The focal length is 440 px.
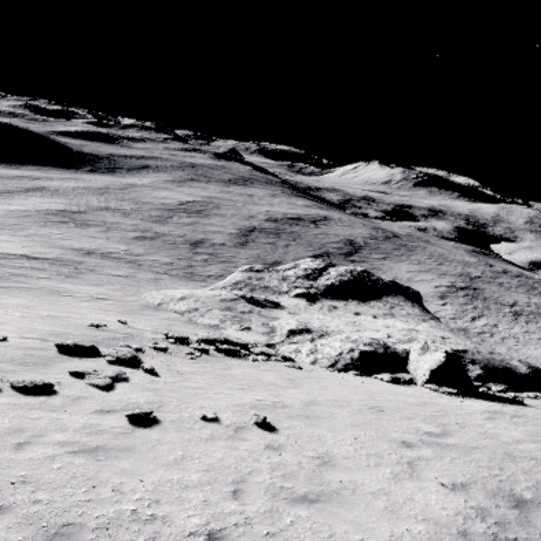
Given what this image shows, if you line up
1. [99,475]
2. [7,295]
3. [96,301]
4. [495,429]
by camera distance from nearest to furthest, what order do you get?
[99,475]
[495,429]
[7,295]
[96,301]

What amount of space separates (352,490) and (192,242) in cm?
5712

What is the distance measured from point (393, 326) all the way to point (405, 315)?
7.84 m

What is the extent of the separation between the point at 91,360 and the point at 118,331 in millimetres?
6133

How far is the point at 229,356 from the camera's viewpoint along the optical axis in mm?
20327

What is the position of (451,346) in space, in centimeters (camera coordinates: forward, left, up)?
(2826, -1112, -489)

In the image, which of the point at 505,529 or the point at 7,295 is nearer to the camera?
the point at 505,529

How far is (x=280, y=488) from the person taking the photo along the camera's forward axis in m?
8.14

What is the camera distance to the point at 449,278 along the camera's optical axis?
71.4m

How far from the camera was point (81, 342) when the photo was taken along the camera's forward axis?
1522 cm

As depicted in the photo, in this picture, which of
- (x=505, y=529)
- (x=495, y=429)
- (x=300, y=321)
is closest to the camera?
(x=505, y=529)

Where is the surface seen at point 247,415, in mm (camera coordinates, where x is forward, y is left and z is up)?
(11537, 644, -3922)

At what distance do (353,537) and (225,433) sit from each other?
3909mm

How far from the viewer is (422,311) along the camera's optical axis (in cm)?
4132

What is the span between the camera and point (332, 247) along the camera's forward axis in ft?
254

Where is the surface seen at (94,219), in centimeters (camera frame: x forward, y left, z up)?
(6597, 2731, 769)

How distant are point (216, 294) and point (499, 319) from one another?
38862mm

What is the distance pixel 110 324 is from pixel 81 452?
14.3 metres

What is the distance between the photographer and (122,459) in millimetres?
7959

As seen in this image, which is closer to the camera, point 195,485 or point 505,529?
point 195,485

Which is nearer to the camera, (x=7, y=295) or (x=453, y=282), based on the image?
(x=7, y=295)

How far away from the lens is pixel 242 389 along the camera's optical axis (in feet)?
46.2

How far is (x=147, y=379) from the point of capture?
1319cm
